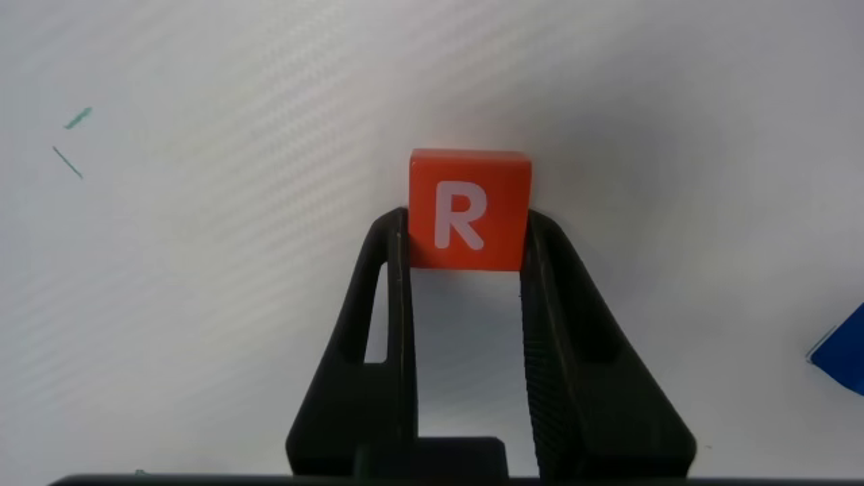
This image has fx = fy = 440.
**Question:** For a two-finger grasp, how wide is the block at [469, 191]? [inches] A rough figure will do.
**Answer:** 1in

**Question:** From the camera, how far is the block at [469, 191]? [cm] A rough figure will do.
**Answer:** 11cm

